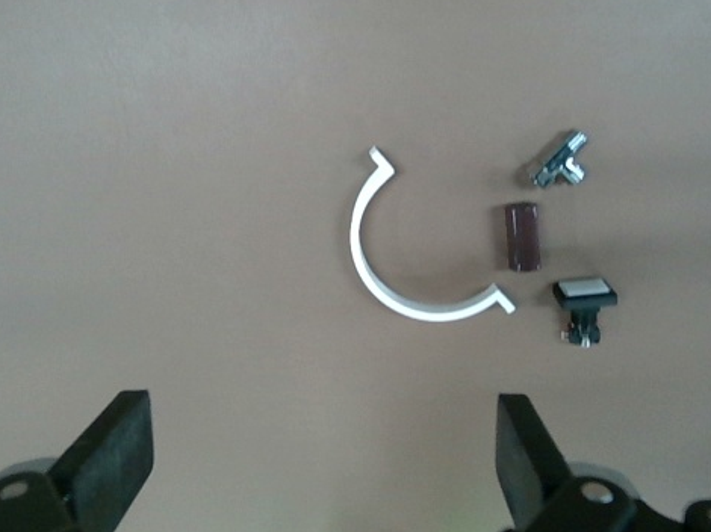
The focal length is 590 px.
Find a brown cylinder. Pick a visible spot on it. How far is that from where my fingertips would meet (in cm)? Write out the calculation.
Where the fingertips would meet: pixel (323, 425), depth: about 16.4 cm
Brown cylinder: pixel (522, 236), depth: about 53.4 cm
Ahead = object depth - fingertip depth = 53.4 - 16.4 = 37.0 cm
Right of the fingertips: about 15.8 cm
Down from the fingertips: about -3.3 cm
Straight-line distance = sqrt(ahead^2 + right^2 + down^2) = sqrt(37.0^2 + 15.8^2 + (-3.3)^2) = 40.4 cm
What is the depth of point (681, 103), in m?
0.532
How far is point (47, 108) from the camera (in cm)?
55.2
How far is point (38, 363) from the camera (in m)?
0.600
